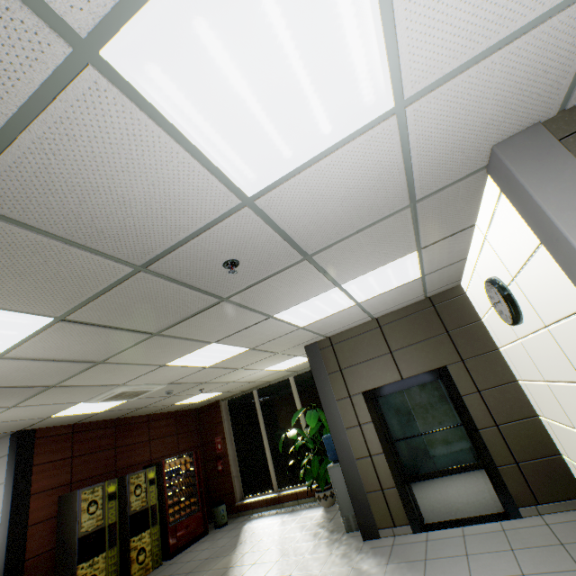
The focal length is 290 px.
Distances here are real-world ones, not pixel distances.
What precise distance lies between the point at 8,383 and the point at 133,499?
179 inches

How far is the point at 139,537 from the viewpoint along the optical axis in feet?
20.0

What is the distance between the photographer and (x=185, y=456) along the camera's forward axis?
802 centimetres

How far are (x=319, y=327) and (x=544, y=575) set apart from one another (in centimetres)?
364

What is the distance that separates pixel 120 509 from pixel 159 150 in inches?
310

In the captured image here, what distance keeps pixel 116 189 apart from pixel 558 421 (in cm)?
502

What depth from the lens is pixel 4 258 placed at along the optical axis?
5.65 feet

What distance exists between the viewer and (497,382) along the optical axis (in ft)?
14.6

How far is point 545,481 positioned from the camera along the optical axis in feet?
12.9

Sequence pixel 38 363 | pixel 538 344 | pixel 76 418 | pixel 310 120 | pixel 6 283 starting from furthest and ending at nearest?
pixel 76 418 → pixel 38 363 → pixel 538 344 → pixel 6 283 → pixel 310 120

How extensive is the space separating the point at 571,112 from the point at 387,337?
13.2ft

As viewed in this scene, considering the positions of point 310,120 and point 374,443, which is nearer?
point 310,120

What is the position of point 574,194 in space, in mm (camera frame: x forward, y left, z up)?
(1735, -1727, 561)

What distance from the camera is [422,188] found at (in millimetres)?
2242

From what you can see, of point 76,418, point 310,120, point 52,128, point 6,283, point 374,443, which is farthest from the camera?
point 76,418

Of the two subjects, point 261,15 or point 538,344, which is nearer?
point 261,15

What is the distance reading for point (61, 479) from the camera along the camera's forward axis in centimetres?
602

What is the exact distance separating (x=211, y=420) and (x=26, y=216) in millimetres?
9541

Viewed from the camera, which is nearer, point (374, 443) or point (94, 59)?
point (94, 59)

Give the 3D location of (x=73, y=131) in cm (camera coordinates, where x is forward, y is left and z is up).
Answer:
(121, 90, 66)

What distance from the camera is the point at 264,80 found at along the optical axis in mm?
1239

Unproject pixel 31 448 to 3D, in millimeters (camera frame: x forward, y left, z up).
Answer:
(5789, 5147, -3229)

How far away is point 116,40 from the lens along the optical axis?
100 centimetres
